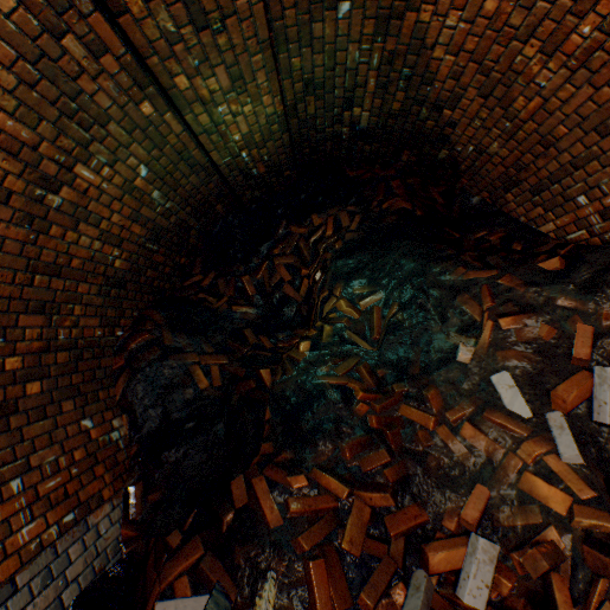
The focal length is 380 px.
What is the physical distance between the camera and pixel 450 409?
261cm

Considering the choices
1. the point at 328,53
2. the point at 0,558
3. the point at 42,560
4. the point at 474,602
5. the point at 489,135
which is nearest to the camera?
the point at 474,602

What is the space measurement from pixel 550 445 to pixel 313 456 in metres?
1.41

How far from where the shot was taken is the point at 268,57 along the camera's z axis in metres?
2.69

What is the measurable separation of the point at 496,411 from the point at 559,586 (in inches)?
34.9

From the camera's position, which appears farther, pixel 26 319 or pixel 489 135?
pixel 489 135

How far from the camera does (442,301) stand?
10.4 feet

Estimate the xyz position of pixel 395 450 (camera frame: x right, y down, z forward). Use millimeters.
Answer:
(599, 958, 2540)

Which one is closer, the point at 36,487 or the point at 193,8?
the point at 193,8

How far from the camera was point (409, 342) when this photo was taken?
314 centimetres

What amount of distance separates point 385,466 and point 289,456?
622mm

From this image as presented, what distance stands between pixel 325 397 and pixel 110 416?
6.50 feet

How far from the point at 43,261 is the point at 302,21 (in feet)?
8.15

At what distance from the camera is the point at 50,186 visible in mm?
2489

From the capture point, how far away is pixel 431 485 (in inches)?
95.5

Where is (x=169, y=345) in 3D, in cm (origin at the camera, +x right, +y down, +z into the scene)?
(-139, 41, 395)

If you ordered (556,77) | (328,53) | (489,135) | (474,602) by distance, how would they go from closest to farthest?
(474,602) → (556,77) → (328,53) → (489,135)

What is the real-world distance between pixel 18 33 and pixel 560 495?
356cm

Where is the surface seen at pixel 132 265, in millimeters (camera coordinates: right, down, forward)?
(-1725, -398, 3802)

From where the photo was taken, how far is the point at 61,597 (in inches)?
92.4

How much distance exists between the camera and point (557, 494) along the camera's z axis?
200 centimetres

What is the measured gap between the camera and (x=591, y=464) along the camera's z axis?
6.97 feet

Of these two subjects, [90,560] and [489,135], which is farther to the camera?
[489,135]
